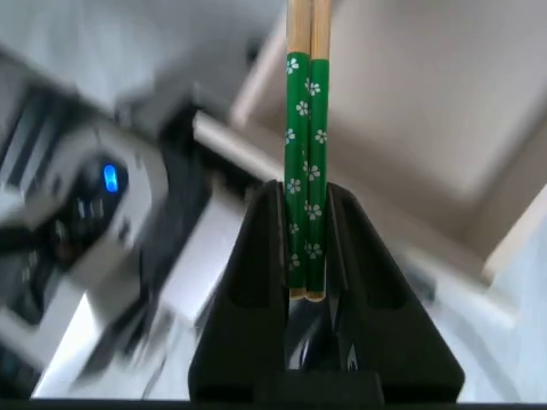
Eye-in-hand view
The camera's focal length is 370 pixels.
The z-distance from the camera to the spot at pixel (21, 85) is 43.6 cm.
Of the spot at pixel (356, 39) and the spot at pixel (87, 37), the one nearer the lens is the spot at pixel (356, 39).
The camera is separated from the spot at pixel (543, 386) by 93.6 cm.
distance from the spot at pixel (52, 106) to the spot at pixel (543, 386) is roughly 121.7 cm
From the lens, the spot at pixel (52, 106) is about 43.0 cm away.
